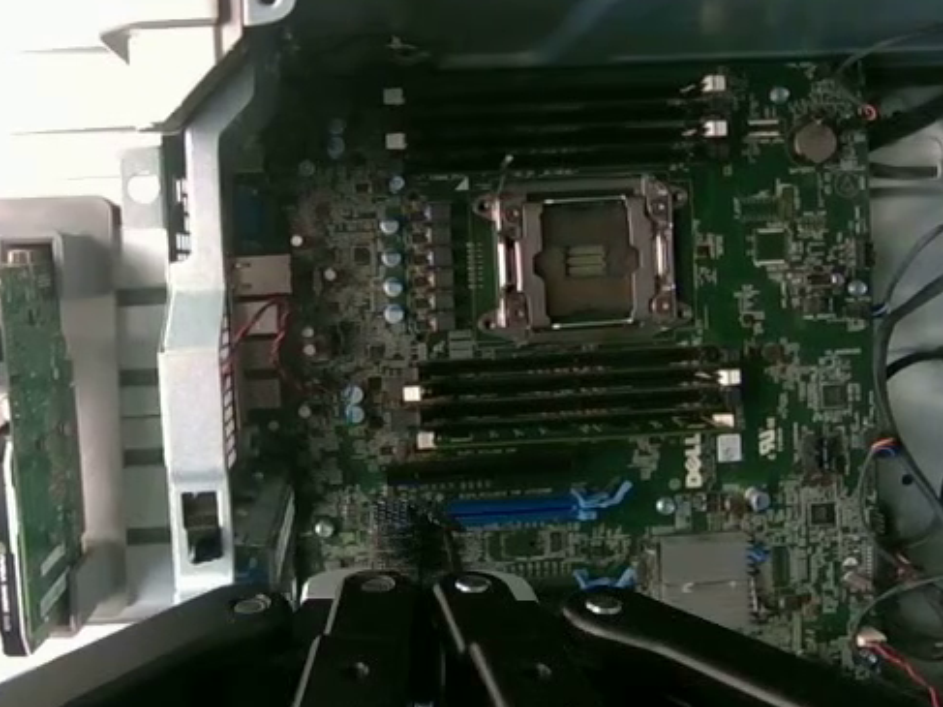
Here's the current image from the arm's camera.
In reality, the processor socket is 8 cm wide.
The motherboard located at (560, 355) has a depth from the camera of 36 cm.
